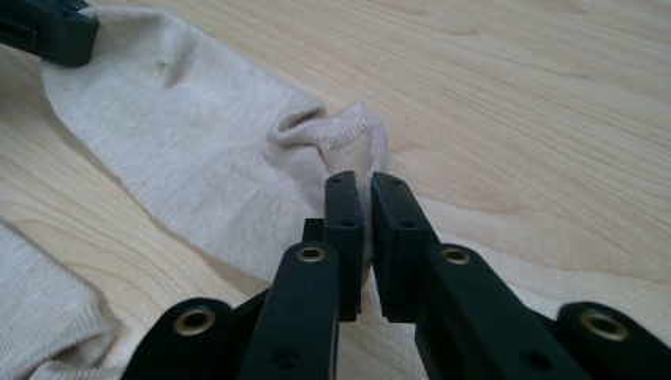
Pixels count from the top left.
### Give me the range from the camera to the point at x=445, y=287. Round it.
Close to 6 centimeters.

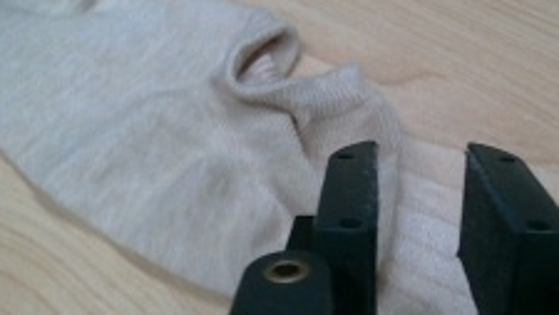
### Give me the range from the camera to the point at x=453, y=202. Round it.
Close to 14 centimeters.

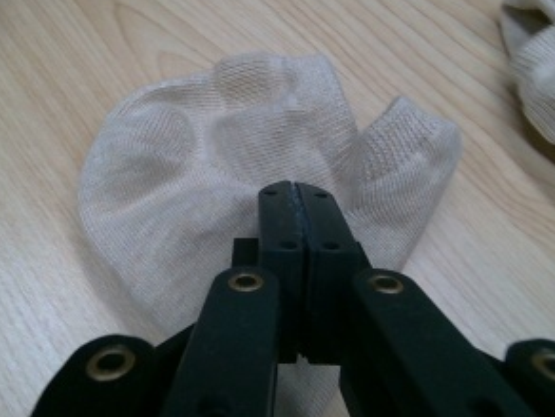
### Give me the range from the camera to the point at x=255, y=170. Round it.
Close to 10 centimeters.

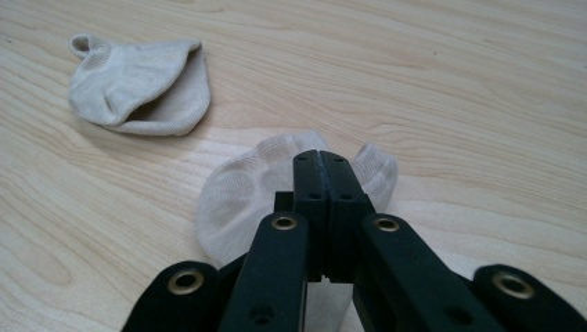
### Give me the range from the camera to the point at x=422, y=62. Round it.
Close to 23 centimeters.

